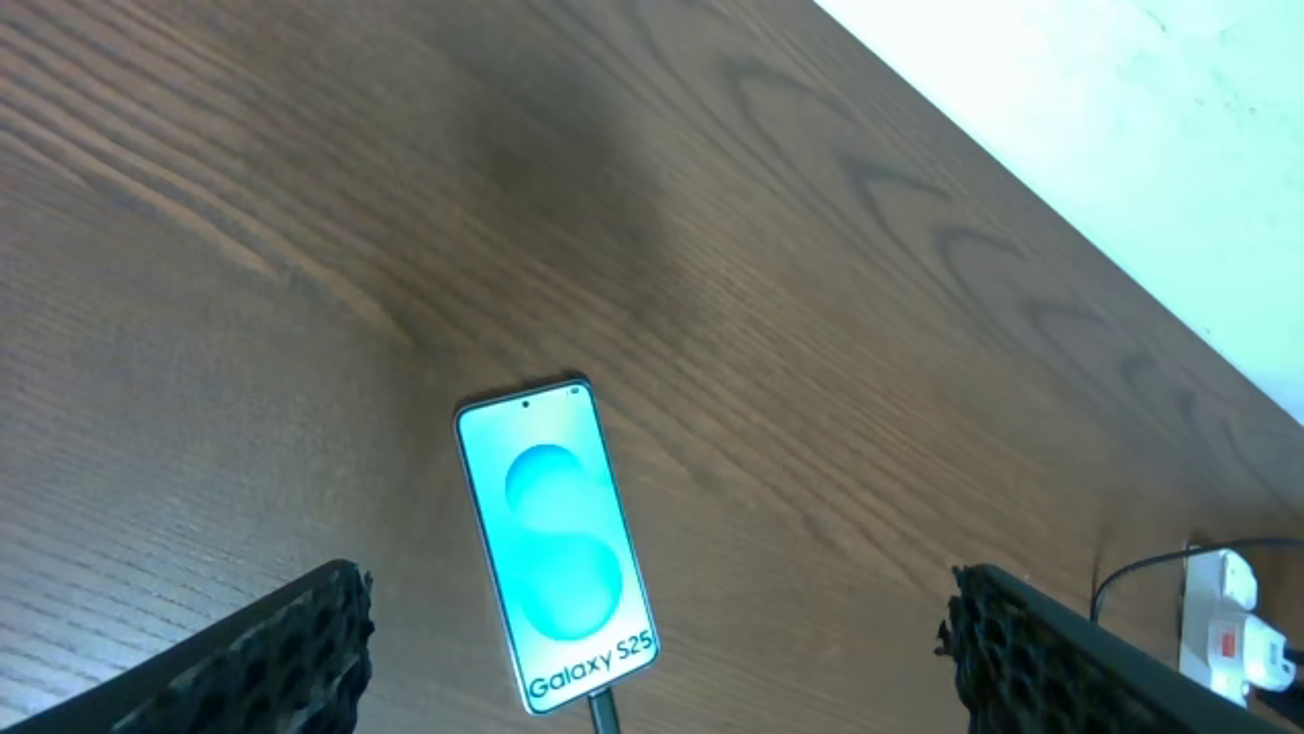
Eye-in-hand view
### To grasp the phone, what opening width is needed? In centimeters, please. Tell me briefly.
Looks like 6.9 centimetres.

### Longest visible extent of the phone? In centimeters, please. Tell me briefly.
around 14.6 centimetres

